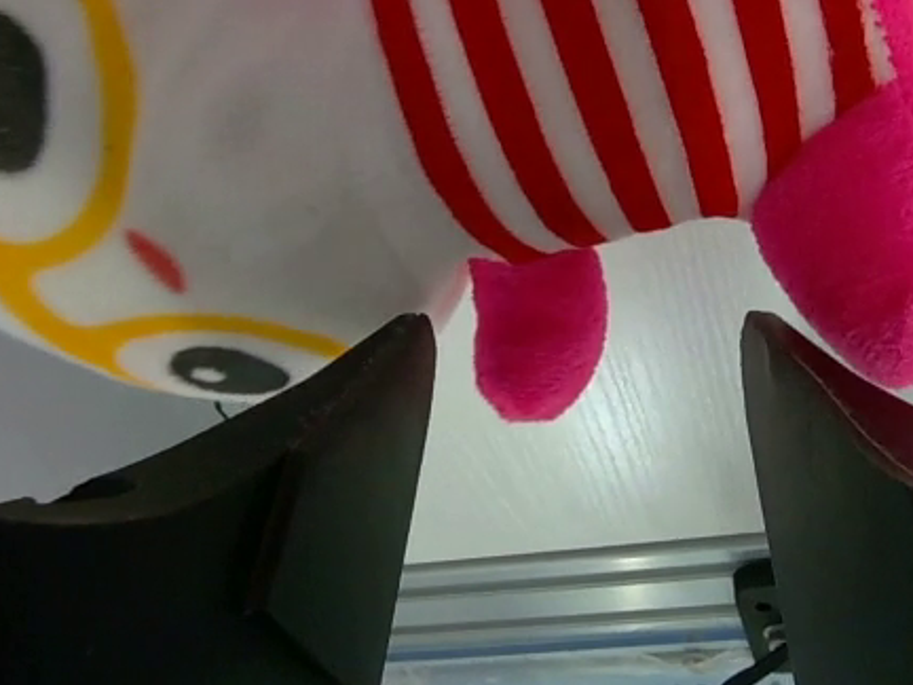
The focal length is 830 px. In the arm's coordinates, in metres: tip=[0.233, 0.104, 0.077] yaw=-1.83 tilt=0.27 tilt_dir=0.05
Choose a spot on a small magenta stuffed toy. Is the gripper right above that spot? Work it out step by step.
Small magenta stuffed toy: at (275, 60)
Going straight down, the gripper lands at: (588, 310)
Error right in the picture: about -0.042 m
Error up in the picture: about 0.056 m
Picture right, in the arm's axes = (cos(yaw), sin(yaw)) = (cos(-1.83), sin(-1.83)) = (-0.256, -0.967)
Picture up, in the arm's axes = (-sin(yaw), cos(yaw)) = (0.967, -0.256)
Move = error right * picture right + error up * picture up = -0.042 * (-0.256, -0.967) + 0.056 * (0.967, -0.256) = (0.065, 0.026) m
Goal = tip + move = (0.233, 0.104) + (0.065, 0.026) = (0.298, 0.130) m
Distance to move = sqrt(0.065^2 + 0.026^2) = 0.070 m
Lined up (within 0.02 m)? 0.070 >= 0.02, so no
